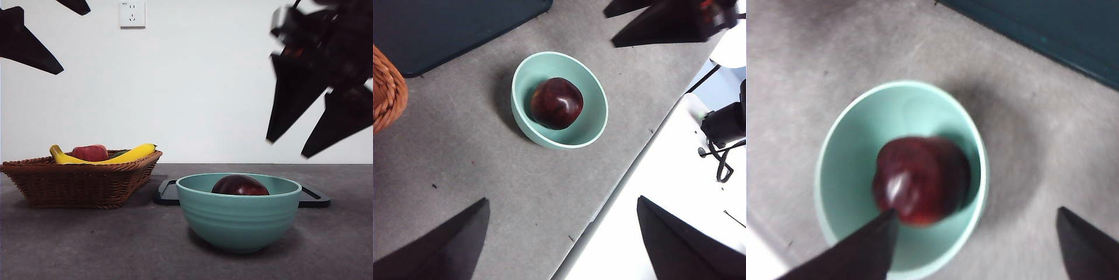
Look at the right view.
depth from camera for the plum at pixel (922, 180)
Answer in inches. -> 7.6 inches
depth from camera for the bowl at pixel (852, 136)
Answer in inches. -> 9.1 inches
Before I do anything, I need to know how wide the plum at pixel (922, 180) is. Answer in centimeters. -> 6.5 centimeters
